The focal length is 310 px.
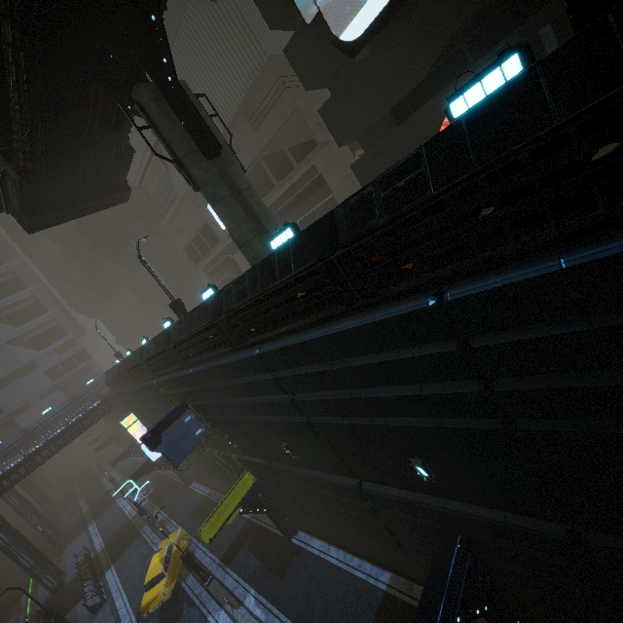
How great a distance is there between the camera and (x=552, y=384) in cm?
482

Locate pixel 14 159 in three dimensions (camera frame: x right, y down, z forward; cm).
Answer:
(-1323, -678, 1386)

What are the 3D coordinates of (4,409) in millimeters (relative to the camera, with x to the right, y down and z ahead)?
(-56661, 18049, 57469)

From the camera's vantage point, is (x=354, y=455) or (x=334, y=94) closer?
(x=354, y=455)

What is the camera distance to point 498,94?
4.19m

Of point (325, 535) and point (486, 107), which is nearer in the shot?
point (486, 107)

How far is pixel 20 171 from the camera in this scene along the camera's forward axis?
552 inches

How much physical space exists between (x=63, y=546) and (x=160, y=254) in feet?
121

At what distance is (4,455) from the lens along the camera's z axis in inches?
1517

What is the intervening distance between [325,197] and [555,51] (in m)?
19.9

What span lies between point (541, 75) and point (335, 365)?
20.3 feet

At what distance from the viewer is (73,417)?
32.8m

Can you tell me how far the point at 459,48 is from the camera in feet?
40.2

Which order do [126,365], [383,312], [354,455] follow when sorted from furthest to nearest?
[126,365], [354,455], [383,312]

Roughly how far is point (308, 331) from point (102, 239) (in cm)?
4535

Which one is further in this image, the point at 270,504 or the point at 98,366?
the point at 98,366

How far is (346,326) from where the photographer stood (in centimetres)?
672

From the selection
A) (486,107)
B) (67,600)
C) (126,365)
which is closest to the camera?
(486,107)

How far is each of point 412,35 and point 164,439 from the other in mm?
19971

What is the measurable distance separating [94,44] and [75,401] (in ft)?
156

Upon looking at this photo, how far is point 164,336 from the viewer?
52.7 feet

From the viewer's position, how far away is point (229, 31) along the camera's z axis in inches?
797

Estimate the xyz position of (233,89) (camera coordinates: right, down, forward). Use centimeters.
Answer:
(-562, -1594, 2233)
